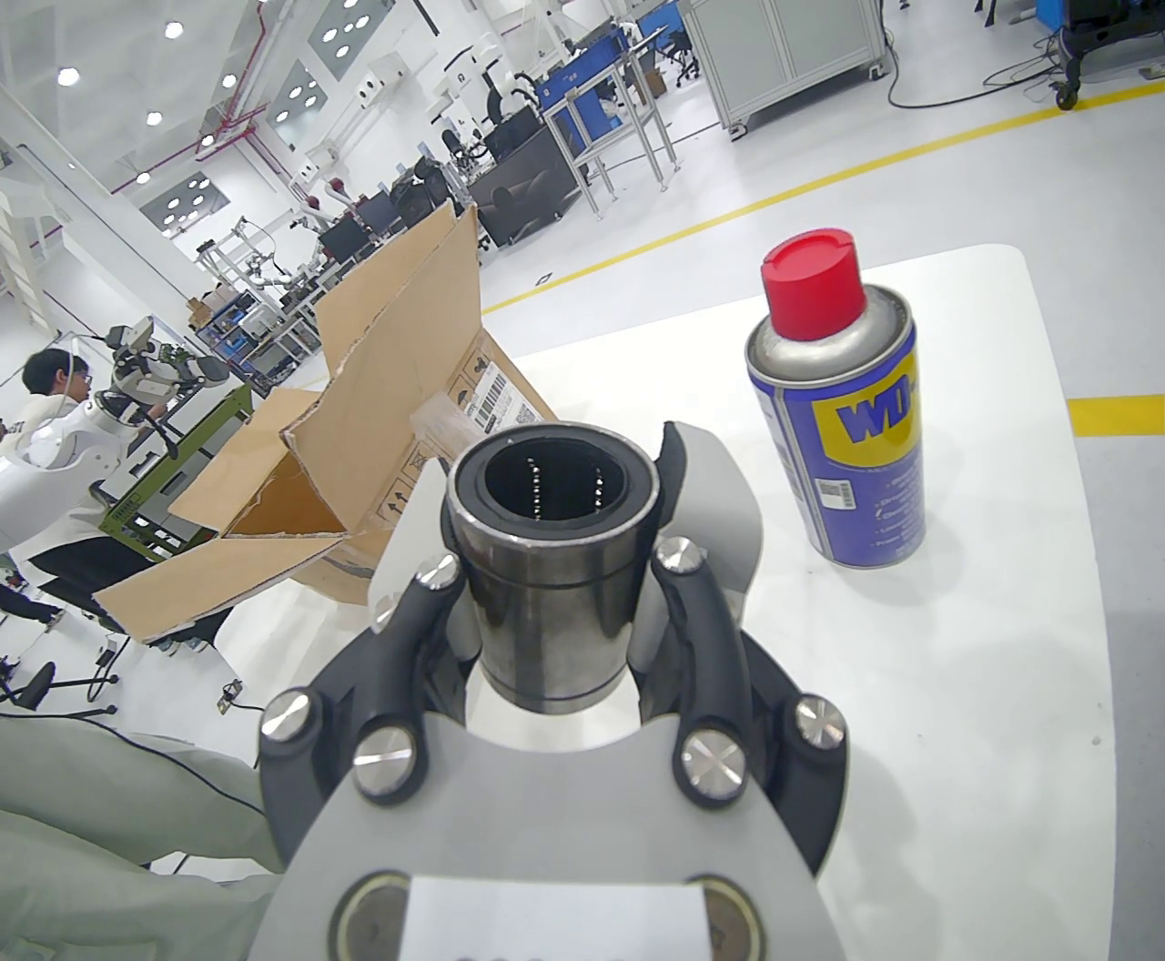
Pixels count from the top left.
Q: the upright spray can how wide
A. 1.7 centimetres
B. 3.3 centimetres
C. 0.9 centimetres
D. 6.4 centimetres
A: D
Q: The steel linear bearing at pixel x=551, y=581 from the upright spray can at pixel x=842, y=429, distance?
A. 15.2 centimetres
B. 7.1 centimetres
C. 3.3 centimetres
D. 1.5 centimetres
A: A
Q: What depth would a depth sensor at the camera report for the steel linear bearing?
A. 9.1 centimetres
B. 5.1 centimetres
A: A
